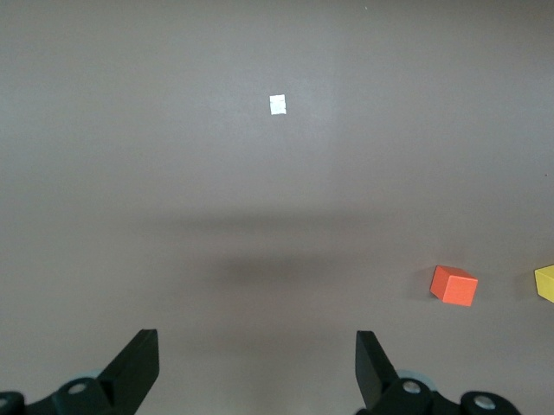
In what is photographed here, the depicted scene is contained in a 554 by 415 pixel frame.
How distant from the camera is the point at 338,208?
571mm

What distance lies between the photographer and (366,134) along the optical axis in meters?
0.550

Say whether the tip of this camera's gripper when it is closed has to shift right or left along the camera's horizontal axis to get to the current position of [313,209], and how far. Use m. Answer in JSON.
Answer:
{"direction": "right", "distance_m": 0.068}

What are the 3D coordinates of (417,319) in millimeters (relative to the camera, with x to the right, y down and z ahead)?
(253, 199, 612)

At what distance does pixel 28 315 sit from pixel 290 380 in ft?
1.608

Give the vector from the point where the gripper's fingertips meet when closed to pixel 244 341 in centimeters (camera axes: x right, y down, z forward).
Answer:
(-5.4, 17.6, 44.8)

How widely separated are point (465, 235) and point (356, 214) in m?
0.199

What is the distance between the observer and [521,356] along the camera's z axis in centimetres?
63.1

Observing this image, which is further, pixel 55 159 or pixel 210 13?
pixel 55 159

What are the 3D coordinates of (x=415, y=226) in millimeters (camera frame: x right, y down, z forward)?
(235, 27, 580)

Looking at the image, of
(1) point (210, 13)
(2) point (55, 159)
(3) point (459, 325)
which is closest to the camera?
(1) point (210, 13)

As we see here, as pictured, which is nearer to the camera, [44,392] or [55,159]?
[55,159]

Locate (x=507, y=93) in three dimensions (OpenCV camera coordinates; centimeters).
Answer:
(37.2, -19.2, 54.2)

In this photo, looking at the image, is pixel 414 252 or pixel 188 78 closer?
pixel 188 78

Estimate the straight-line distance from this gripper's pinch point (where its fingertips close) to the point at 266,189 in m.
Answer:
0.411

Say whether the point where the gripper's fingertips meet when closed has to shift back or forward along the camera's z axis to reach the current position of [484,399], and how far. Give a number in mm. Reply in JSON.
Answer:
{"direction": "back", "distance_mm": 68}

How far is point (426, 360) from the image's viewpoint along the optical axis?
628 mm

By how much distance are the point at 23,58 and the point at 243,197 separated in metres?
0.402

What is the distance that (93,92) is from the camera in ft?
1.734

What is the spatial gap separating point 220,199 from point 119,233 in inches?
7.22

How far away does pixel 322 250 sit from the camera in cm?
58.4

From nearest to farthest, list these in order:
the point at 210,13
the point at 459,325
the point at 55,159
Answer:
the point at 210,13, the point at 55,159, the point at 459,325

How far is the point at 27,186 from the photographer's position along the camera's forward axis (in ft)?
1.815

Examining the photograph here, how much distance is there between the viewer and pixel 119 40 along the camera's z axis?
51.6cm

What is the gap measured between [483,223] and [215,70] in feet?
1.707

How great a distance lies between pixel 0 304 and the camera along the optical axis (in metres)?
0.590

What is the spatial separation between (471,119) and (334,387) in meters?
0.538
